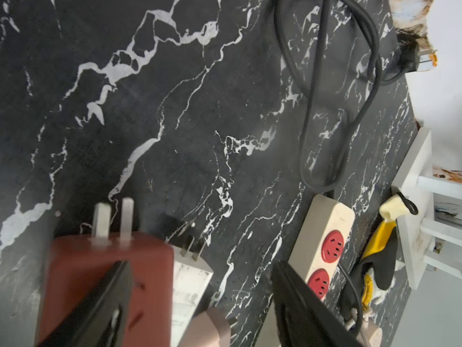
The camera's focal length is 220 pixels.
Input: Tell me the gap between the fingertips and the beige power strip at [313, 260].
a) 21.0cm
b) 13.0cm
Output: a)
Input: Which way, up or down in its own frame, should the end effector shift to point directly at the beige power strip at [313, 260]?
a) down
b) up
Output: a)
